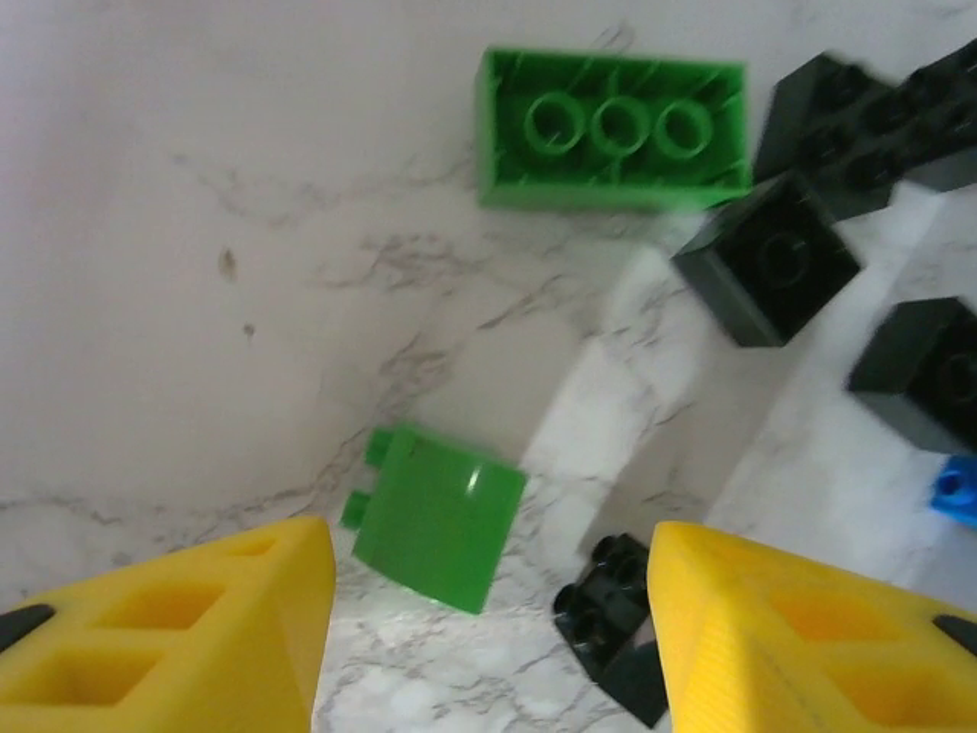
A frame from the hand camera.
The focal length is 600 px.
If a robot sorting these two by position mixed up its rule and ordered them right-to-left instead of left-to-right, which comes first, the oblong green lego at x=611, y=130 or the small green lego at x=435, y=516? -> the oblong green lego
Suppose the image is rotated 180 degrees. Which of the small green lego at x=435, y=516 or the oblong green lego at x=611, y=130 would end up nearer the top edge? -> the small green lego
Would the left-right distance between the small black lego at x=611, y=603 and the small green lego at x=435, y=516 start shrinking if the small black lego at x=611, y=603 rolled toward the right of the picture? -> no
